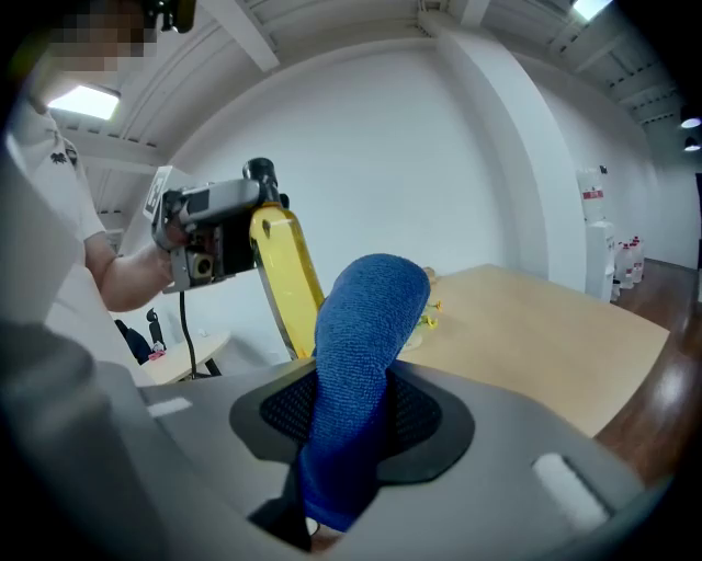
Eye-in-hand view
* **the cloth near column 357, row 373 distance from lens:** 78 millimetres
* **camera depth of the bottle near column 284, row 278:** 126 millimetres
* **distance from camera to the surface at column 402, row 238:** 934 millimetres
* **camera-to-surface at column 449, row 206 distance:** 866 millimetres
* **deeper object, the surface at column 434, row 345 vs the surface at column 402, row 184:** the surface at column 402, row 184
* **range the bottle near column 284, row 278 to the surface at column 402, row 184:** 983 millimetres
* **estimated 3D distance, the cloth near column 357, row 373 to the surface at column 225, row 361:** 1993 millimetres
